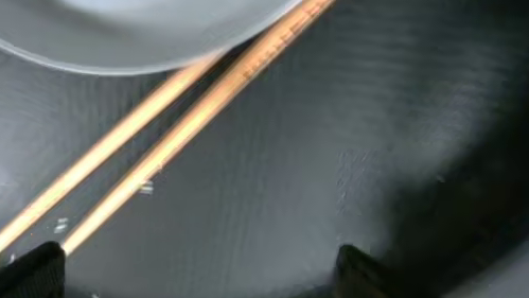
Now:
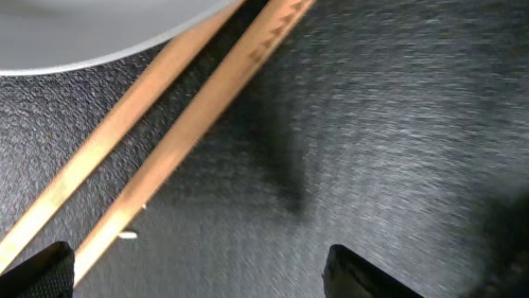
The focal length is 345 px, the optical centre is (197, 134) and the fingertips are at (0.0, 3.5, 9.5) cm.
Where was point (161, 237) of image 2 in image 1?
[169, 192]
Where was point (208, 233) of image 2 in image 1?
[204, 191]
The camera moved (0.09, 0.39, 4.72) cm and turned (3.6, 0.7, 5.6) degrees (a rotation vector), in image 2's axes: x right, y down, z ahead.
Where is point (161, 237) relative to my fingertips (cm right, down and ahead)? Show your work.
Match in image 1: (169, 192)
Lens distortion: small
With the camera's turn undone = (169, 192) rotated by (-3.6, -0.7, -5.6) degrees = (171, 217)
Disparity in y = 217 − 237 = -20 px
Pixels from centre = 217 − 134 = 83 px
Depth = (focal length × move down − pixels from centre × move ahead) / disparity = (345 × 0.39 − 83 × 4.72) / (-20) = (134.55 − 391.76) / (-20) = -257.21 / (-20) = 12.9 cm
Right of the camera = (x − centre x) × depth / focal length = (161 − 197) × 12.9 / 345 = -1.3 cm
Down from the camera = (y − centre y) × depth / focal length = (237 − 134) × 12.9 / 345 = 3.9 cm
From the fingertips = (right, down, depth) − fingertips = (-1.3, 3.9, 12.9) − (0.0, 3.5, 9.5) = (-1.3, 0.4, 3.4) cm
If I closed now, would that point be between the fingertips? no
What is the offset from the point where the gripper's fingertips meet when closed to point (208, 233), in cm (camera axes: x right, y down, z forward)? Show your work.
Match in image 1: (204, 191)
Lens distortion: small
With the camera's turn undone = (204, 191) rotated by (-3.6, -0.7, -5.6) degrees = (207, 213)
Disparity in y = 213 − 233 = -20 px
Pixels from centre = 213 − 134 = 79 px
Depth = (focal length × move down − pixels from centre × move ahead) / disparity = (345 × 0.39 − 79 × 4.72) / (-20) = (134.55 − 372.88) / (-20) = -238.33 / (-20) = 11.9 cm
Right of the camera = (x − centre x) × depth / focal length = (208 − 197) × 11.9 / 345 = 0.4 cm
Down from the camera = (y − centre y) × depth / focal length = (233 − 134) × 11.9 / 345 = 3.4 cm
From the fingertips = (right, down, depth) − fingertips = (0.4, 3.4, 11.9) − (0.0, 3.5, 9.5) = (0.4, -0.1, 2.4) cm
If I closed now, would that point be between the fingertips? no
